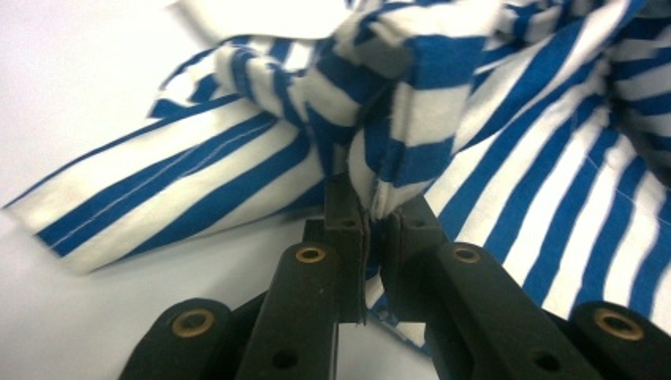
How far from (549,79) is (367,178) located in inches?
3.69

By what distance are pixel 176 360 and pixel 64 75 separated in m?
0.144

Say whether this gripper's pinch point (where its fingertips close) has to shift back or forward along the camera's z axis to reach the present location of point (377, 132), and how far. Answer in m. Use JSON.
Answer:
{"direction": "back", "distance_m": 0.032}

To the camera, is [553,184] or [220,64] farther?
[553,184]

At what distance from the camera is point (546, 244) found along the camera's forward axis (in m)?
0.127

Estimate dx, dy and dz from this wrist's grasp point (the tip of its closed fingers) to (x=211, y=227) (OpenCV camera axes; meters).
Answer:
(-0.051, 0.005, 0.001)

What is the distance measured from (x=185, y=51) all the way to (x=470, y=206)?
5.50 inches

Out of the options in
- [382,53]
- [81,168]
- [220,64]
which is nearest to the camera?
[382,53]

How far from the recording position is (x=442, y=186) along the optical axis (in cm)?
12.5

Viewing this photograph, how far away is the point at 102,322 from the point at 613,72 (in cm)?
23.3

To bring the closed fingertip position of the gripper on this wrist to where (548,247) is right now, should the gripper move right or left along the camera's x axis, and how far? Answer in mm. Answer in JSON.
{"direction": "right", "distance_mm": 69}

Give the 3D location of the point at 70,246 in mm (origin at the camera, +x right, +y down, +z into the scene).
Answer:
(-79, 17, 101)

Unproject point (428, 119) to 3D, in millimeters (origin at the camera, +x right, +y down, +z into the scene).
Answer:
(19, -15, 70)

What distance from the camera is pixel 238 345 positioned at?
61 mm

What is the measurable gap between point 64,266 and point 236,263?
2.05 inches

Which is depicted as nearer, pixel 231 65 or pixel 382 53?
pixel 382 53

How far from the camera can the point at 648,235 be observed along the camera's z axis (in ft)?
0.458

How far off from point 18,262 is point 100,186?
0.133 ft

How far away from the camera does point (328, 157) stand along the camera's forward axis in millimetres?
99

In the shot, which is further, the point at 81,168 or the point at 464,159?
the point at 464,159

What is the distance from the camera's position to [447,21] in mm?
65

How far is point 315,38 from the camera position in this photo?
0.535 feet

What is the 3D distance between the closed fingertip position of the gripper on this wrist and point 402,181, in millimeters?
35

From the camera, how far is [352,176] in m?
0.092

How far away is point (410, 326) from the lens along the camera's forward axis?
0.097m

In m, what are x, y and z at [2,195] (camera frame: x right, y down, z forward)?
(-0.110, 0.002, 0.113)

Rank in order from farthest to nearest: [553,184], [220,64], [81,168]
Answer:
[553,184] → [220,64] → [81,168]
